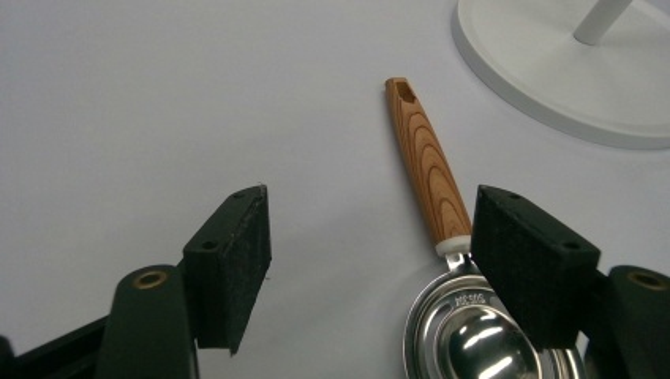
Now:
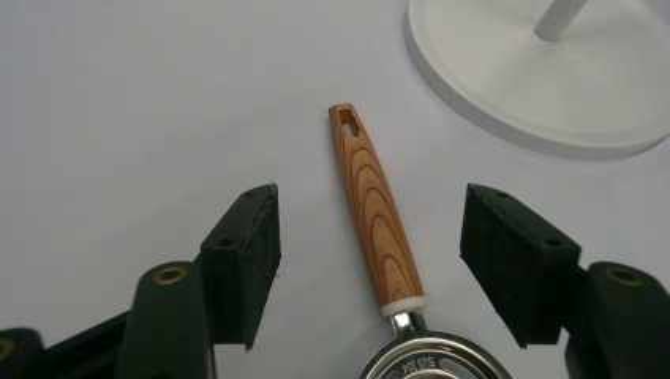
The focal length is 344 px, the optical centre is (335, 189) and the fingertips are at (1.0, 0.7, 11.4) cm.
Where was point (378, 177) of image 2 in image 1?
[432, 136]
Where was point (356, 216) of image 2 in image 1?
[413, 167]
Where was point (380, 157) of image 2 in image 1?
[431, 123]
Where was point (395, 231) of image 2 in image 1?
[450, 180]
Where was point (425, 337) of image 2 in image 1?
[477, 274]
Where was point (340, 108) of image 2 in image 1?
[396, 80]
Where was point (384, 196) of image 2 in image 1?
[439, 152]
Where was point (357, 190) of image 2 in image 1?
[414, 145]
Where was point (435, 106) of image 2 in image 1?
[480, 91]
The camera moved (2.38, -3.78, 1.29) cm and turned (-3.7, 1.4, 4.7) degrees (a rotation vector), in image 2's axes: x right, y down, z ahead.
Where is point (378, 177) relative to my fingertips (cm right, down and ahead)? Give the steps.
Same point in image 1: (432, 136)
Lens distortion: small
Without the rotation = (432, 136) rotated by (3.7, -1.4, -4.7) degrees = (419, 106)
Parallax in y = 106 − 177 = -71 px
Pixels from centre = 106 − 189 = -83 px
Depth = (focal length × move down − pixels from centre × move ahead) / parallax = (344 × (-3.78) − (-83) × 1.29) / (-71) = (-1300.32 − (-107.07)) / (-71) = -1193.25 / (-71) = 16.8 cm
Right of the camera = (x − centre x) × depth / focal length = (378 − 335) × 16.8 / 344 = 2.1 cm
Down from the camera = (y − centre y) × depth / focal length = (177 − 189) × 16.8 / 344 = -0.6 cm
From the fingertips = (right, down, depth) − fingertips = (2.1, -0.6, 16.8) − (1.0, 0.7, 11.4) = (1.1, -1.3, 5.4) cm
Would the fingertips close on that exact spot? no
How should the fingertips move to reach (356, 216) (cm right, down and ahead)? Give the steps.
Same point in image 1: (413, 167)
Lens distortion: small
Without the rotation = (413, 167) rotated by (3.7, -1.4, -4.7) degrees = (402, 139)
Parallax in y = 139 − 216 = -77 px
Pixels from centre = 139 − 189 = -50 px
Depth = (focal length × move down − pixels from centre × move ahead) / parallax = (344 × (-3.78) − (-50) × 1.29) / (-77) = (-1300.32 − (-64.5)) / (-77) = -1235.82 / (-77) = 16.0 cm
Right of the camera = (x − centre x) × depth / focal length = (356 − 335) × 16.0 / 344 = 1.0 cm
Down from the camera = (y − centre y) × depth / focal length = (216 − 189) × 16.0 / 344 = 1.3 cm
From the fingertips = (right, down, depth) − fingertips = (1.0, 1.3, 16.0) − (1.0, 0.7, 11.4) = (0.0, 0.6, 4.6) cm
Would the fingertips close on that exact spot? no
